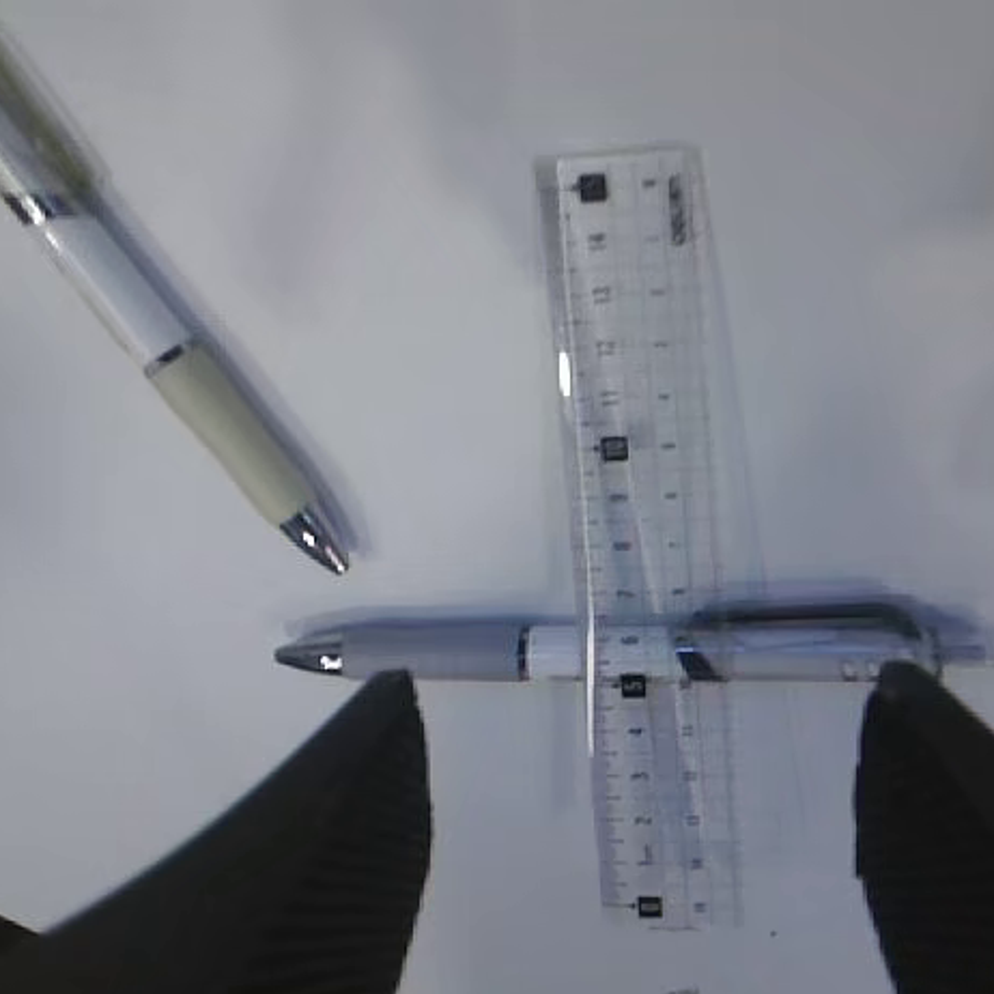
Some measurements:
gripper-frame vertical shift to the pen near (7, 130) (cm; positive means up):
4.9
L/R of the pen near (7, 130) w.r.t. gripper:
left
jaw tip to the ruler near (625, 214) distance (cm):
10.7
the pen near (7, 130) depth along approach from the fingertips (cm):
11.3
